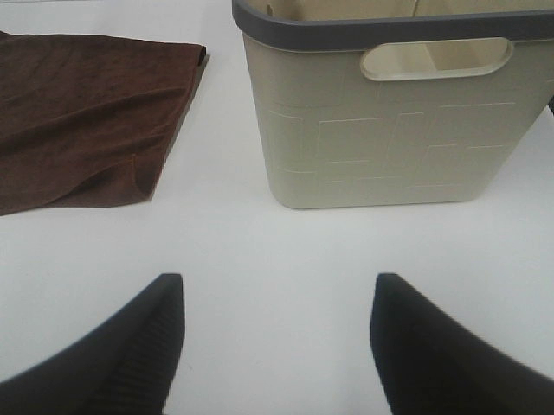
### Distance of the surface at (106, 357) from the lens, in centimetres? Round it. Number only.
8

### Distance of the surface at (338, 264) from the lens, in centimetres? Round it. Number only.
39

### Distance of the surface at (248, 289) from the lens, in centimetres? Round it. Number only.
38

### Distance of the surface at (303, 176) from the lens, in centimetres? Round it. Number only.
37

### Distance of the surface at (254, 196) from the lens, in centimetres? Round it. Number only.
44

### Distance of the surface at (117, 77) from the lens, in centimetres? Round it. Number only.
54

